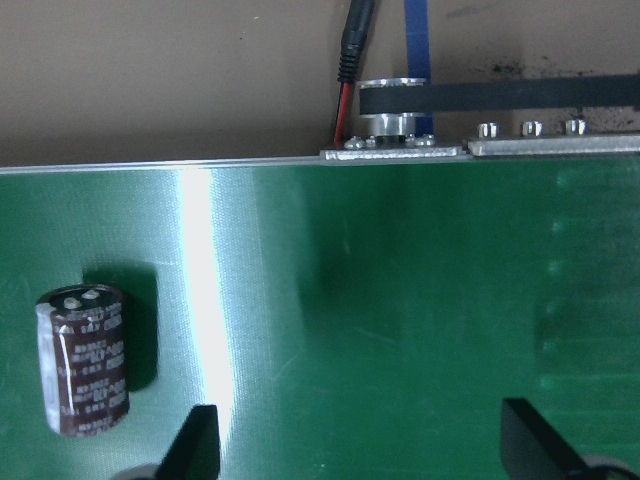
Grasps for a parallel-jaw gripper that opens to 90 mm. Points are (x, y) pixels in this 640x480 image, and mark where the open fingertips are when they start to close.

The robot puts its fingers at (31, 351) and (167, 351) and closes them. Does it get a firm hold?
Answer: Yes

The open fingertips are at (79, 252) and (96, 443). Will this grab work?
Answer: Yes

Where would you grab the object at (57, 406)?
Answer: [[85, 266], [106, 433]]

